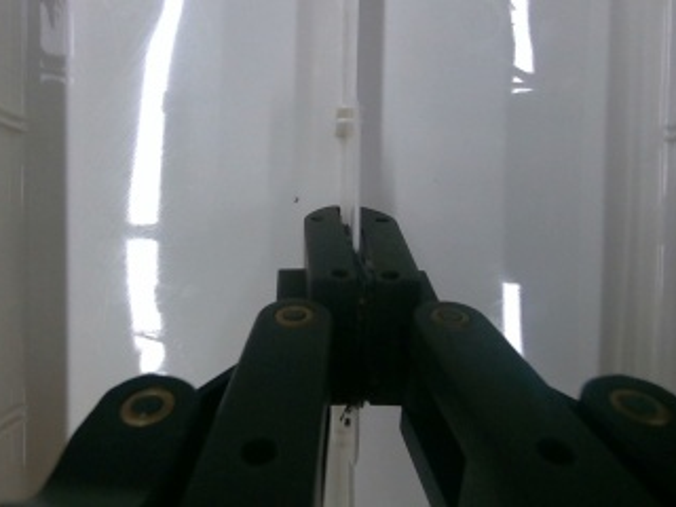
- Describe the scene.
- A black two-fingered gripper points into view above a glossy, whitish-grey surface. A thin, pale strip-like object runs along the middle of the view, in line with the gripper's fingers. Bright reflections show on the shiny surface to the left and right.
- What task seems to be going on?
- Possibly gripping a thin pale strip
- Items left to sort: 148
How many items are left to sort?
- 148 items
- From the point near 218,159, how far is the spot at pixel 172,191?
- Around 2.1 cm, point to point.
